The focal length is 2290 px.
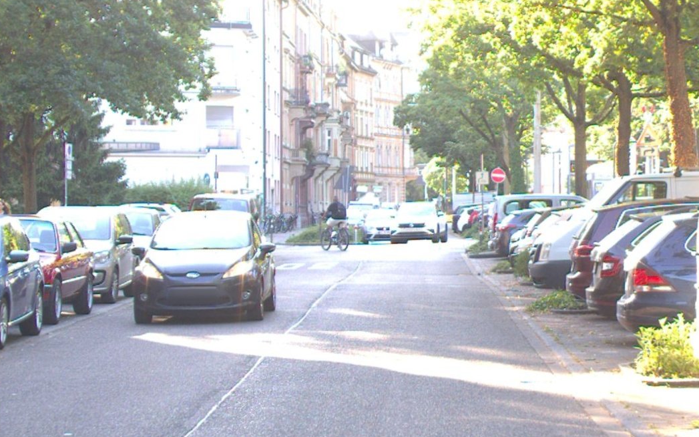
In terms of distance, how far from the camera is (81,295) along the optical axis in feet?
99.7

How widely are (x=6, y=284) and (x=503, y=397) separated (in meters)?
8.21

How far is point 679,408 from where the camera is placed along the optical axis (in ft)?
57.2

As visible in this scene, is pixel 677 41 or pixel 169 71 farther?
pixel 169 71

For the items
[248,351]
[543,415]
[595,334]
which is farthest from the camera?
[595,334]

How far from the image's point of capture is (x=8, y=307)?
25.0m

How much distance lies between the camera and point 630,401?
18200mm

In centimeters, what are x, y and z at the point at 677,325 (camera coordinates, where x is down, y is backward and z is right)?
(103, -2203, 317)

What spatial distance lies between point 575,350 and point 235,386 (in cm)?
634

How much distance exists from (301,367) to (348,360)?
1.06 metres

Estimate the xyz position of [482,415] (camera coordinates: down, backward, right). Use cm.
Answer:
(145, -1693, 98)

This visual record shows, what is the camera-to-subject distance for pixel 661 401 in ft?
59.4

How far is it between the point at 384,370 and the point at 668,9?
22.7 m

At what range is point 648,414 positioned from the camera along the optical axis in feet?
55.5

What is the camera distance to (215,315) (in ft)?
103

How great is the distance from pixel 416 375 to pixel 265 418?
4571 millimetres

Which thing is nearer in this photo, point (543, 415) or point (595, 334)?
point (543, 415)

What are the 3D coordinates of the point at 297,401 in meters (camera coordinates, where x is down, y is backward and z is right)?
(1.42, -17.89, -0.41)

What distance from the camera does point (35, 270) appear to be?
26.1 metres

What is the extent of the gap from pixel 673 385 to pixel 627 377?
1356mm

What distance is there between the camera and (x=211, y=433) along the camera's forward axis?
15.7 metres

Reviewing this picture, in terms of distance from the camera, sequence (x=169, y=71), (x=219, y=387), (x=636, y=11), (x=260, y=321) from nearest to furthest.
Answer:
(x=219, y=387) < (x=260, y=321) < (x=636, y=11) < (x=169, y=71)

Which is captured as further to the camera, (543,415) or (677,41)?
(677,41)
